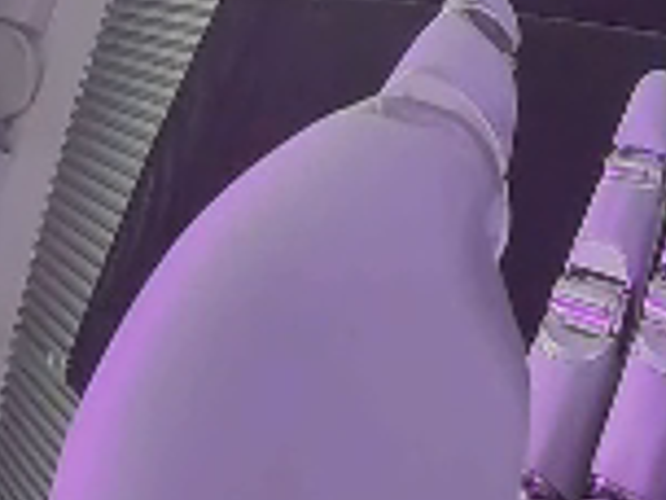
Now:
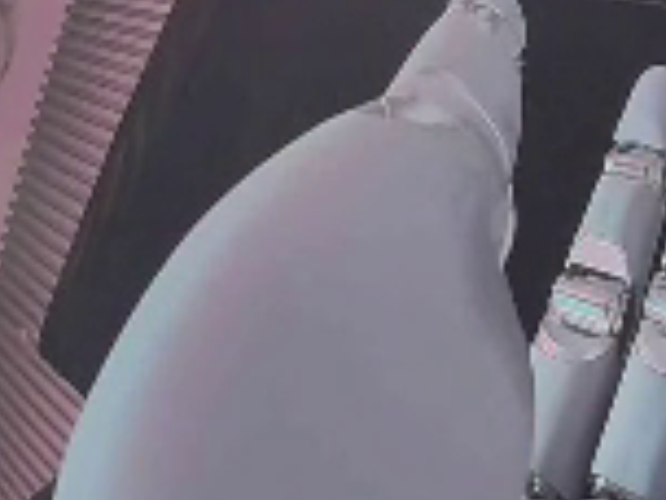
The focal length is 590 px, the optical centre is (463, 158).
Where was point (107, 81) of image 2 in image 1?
[137, 110]
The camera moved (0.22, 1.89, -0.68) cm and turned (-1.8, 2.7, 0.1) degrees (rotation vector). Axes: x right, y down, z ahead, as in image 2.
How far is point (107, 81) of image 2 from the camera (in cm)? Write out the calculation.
Same point in image 1: (137, 110)
Lens distortion: too large to triangulate
Depth by eye: about 131.3 cm
